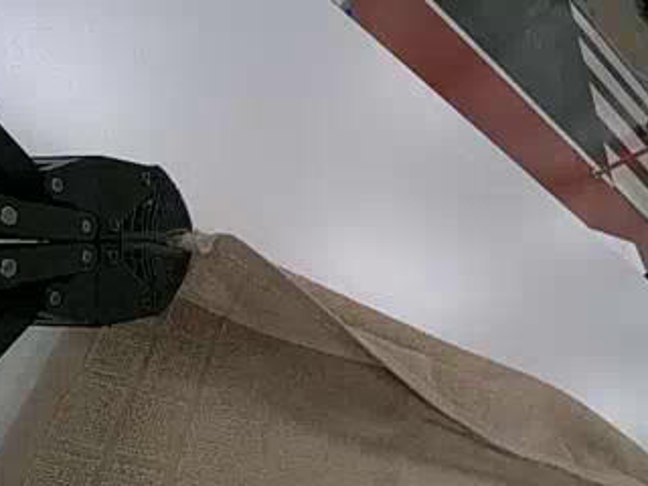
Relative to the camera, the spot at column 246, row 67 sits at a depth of 344mm.
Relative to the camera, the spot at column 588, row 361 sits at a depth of 480mm.
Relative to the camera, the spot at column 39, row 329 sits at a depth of 201mm.
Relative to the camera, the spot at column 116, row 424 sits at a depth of 202mm.
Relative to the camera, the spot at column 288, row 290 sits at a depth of 264mm.
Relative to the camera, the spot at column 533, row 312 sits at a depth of 452mm.
